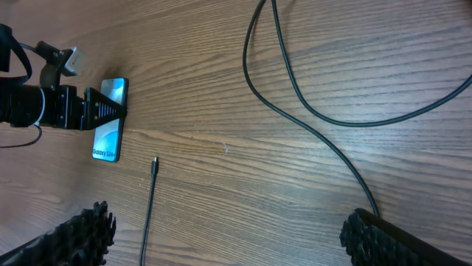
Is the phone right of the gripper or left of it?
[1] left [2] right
[1]
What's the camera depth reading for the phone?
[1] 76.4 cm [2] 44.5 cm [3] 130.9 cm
[2]
